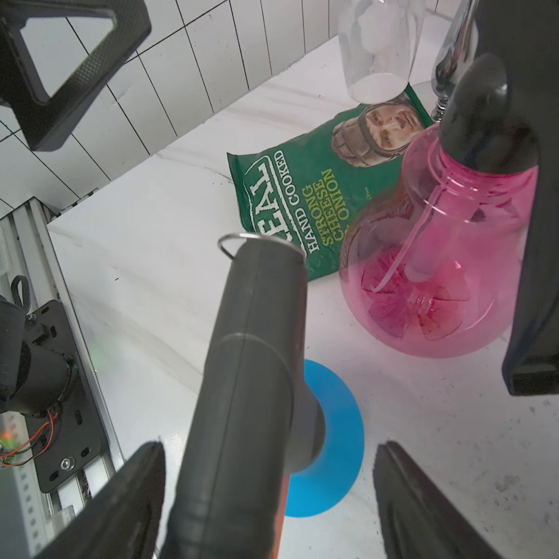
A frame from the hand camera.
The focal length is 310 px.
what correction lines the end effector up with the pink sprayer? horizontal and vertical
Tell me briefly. 10.7 cm to the right and 1.4 cm up.
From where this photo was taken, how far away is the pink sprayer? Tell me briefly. About 20.8 cm from the camera.
